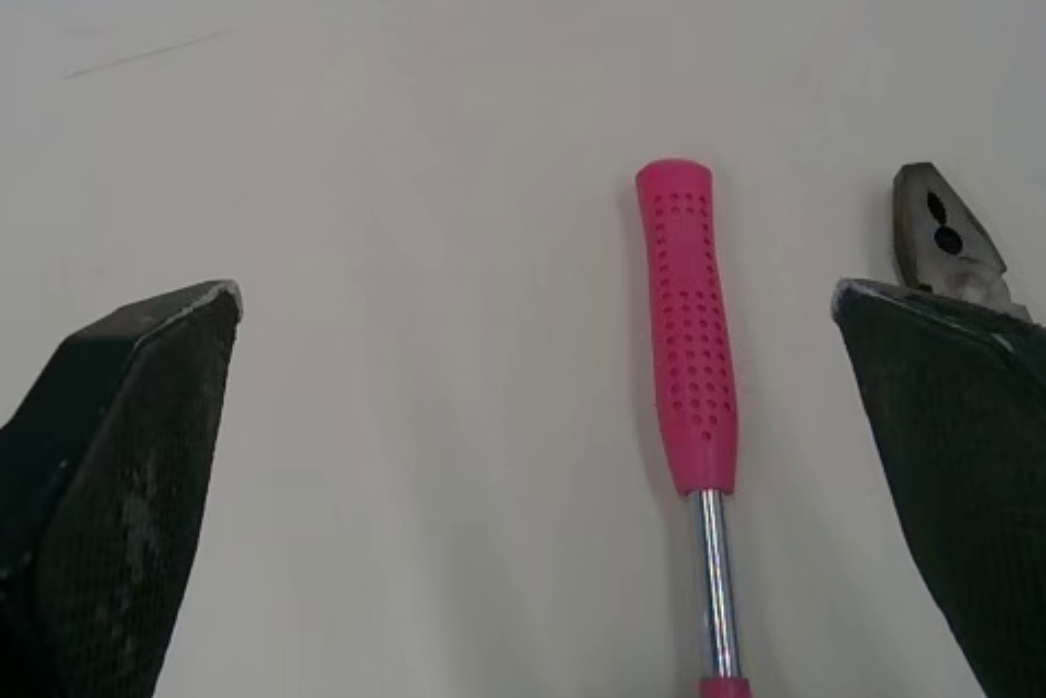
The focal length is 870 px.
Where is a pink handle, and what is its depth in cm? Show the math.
Pixel: (694, 380)
Endpoints: (652, 330), (724, 324)
Size in the image = √((724 − 652)² + (330 − 324)²) = 72 px
True size ≈ 2.0 cm
Distance = focal length × true size / size in the image = 870 × 2.0 / 72 = 24.2 cm
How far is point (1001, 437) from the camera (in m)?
0.072
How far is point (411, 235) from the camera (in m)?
0.283
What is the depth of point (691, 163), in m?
0.274
